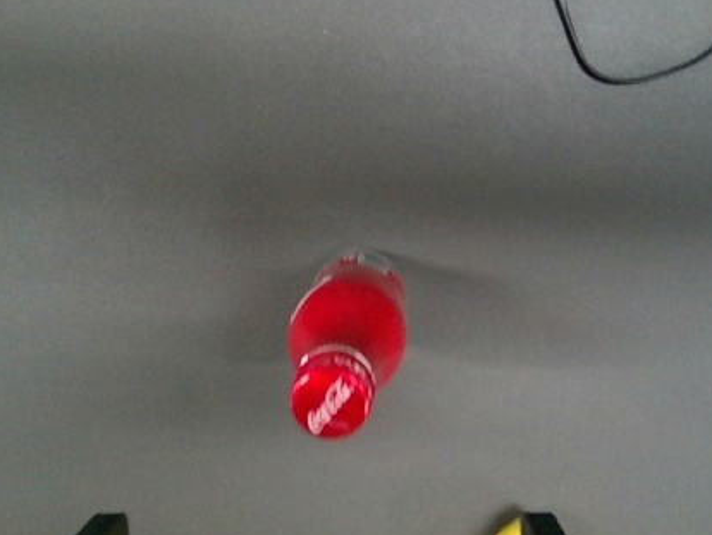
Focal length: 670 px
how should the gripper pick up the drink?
grip it gently around the sides, keeping it upright

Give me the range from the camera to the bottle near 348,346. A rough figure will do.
About 237 mm from the camera.

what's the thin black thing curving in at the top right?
a black cable

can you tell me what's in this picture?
a red coca-cola bottle stands on a plain grey surface, with a black cable in the top right corner and the tips of a gripper at the bottom edge.

